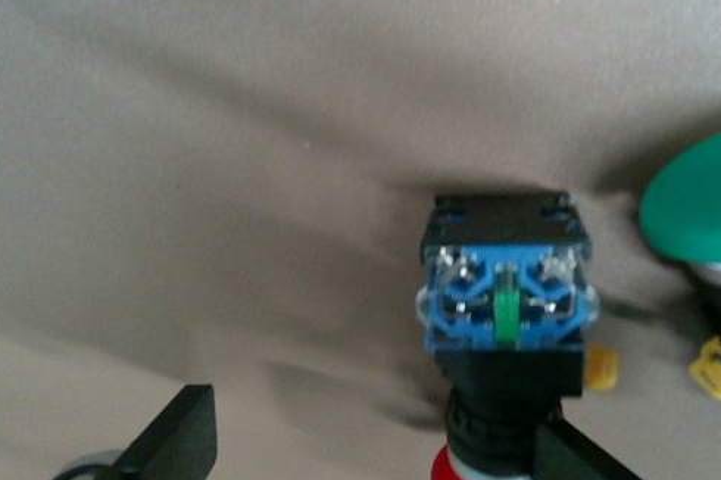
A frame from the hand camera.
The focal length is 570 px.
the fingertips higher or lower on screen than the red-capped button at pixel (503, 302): Lower.
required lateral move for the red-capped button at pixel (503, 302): Right.
